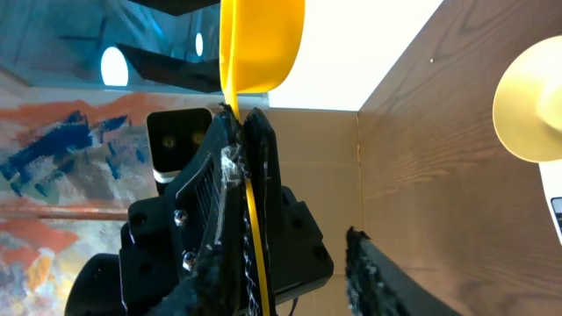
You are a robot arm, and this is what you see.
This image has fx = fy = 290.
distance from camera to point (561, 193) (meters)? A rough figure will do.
0.31 meters

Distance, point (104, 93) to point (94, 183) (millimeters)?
348 millimeters

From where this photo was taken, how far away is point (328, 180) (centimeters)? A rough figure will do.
104 centimeters

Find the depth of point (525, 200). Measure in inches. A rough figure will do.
15 inches

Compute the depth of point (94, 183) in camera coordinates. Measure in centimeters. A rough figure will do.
102 centimeters

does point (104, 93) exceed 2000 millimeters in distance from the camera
No

